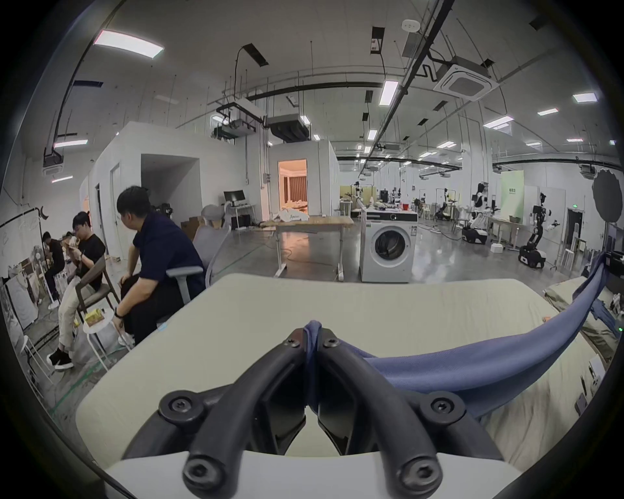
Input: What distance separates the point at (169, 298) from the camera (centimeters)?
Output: Around 83.9 cm.
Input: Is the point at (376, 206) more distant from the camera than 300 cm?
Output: No.
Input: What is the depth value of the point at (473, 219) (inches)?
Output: Around 141.4 in.
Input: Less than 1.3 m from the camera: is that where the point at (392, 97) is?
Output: No.
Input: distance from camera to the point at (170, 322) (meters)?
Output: Around 0.564 m.
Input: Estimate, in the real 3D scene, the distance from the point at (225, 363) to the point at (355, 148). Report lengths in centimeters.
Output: Around 932.7 cm.
